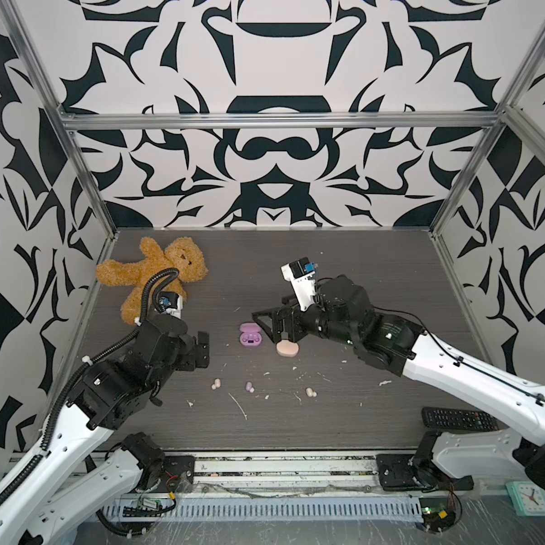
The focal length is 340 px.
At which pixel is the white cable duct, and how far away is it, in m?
(187, 507), 0.717 m
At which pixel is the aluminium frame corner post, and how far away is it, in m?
(460, 189), 1.128 m
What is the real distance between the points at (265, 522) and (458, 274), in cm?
95.9
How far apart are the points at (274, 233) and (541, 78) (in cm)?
83.6
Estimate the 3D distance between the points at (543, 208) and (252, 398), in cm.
84.0
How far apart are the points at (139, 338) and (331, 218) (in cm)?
91.4
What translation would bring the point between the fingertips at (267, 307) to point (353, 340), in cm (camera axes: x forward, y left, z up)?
-16.9, -13.1, -3.2
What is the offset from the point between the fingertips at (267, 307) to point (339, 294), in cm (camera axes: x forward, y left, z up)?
-18.5, -10.5, 4.3
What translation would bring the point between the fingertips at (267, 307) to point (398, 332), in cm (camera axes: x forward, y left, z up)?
-18.6, -19.5, -1.5
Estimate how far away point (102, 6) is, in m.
0.77
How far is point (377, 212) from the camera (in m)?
1.25
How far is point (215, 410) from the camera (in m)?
0.85
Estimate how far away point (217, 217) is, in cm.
125.5
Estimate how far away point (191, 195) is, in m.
1.18
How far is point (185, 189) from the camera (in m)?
1.15
